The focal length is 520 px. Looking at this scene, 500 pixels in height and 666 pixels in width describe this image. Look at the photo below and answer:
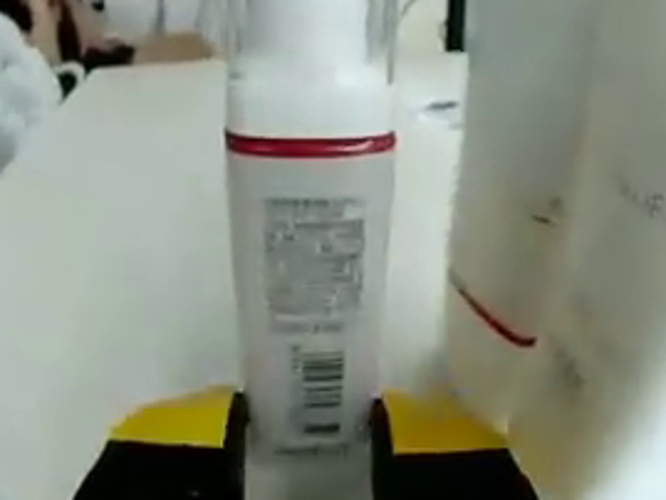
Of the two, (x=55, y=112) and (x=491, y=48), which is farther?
(x=55, y=112)

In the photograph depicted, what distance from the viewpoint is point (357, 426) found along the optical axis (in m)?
0.108

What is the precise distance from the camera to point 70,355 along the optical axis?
5.92 inches

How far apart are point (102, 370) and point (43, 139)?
242mm

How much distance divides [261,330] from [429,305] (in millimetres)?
103

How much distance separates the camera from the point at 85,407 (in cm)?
13.4

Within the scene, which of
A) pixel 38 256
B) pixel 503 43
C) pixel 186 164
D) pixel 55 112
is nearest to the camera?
pixel 503 43

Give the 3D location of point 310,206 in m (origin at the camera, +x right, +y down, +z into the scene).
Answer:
(-0.003, -0.007, 0.082)

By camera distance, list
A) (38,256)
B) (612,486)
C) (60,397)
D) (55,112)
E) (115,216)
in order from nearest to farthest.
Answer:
(612,486), (60,397), (38,256), (115,216), (55,112)

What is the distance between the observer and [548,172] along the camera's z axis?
95mm

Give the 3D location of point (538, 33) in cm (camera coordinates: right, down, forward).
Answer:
(4.1, -4.1, 9.1)

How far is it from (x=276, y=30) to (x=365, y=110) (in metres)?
0.018

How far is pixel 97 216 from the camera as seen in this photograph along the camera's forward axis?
23.0cm

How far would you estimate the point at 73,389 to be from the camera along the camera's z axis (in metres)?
0.139

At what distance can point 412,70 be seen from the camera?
52.8 cm

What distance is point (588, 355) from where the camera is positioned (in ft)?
0.248

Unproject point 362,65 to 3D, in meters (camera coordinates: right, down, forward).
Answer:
(0.005, -0.027, 0.074)

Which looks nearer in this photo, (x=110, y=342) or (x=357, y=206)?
(x=357, y=206)

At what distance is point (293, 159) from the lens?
0.258ft

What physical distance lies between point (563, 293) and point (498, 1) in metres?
0.063

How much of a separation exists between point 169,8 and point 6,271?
69.09 inches

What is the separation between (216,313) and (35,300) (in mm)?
70
